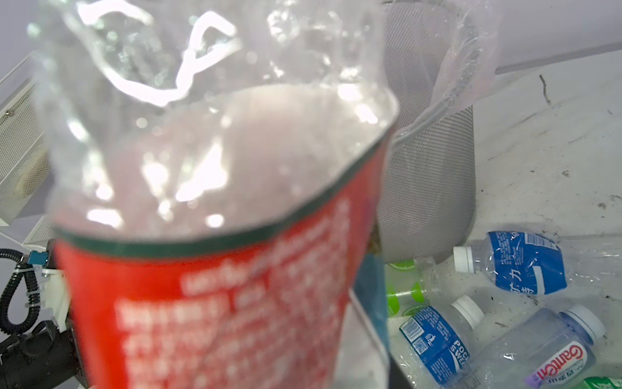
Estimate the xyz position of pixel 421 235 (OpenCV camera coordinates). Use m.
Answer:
(0.139, 0.045, 0.460)

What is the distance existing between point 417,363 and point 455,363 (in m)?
0.04

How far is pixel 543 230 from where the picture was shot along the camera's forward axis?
486mm

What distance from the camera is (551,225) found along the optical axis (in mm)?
486

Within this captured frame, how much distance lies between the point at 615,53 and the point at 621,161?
8.15 inches

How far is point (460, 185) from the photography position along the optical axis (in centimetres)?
43.0

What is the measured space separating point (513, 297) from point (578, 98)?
0.33 m

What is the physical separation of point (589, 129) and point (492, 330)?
1.043ft

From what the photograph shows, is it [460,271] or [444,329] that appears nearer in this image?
[444,329]

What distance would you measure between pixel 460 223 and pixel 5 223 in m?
0.68

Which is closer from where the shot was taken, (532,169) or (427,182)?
(427,182)

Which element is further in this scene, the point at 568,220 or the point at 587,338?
the point at 568,220

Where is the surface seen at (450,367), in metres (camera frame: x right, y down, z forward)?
(0.147, 0.171, 0.409)

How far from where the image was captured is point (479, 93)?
321mm

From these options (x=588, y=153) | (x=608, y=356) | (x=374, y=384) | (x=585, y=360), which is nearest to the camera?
(x=374, y=384)

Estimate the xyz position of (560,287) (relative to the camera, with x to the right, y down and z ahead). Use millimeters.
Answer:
(265, 89, 408)

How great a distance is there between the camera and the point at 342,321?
0.255 ft

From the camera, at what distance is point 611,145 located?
506 mm

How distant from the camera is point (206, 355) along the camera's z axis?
6.8 cm

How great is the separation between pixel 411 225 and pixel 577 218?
221 millimetres

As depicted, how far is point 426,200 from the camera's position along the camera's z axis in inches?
16.12

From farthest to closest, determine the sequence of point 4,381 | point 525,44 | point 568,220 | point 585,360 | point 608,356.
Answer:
point 525,44 > point 568,220 > point 608,356 > point 585,360 > point 4,381

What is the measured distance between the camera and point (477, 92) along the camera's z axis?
0.32 meters
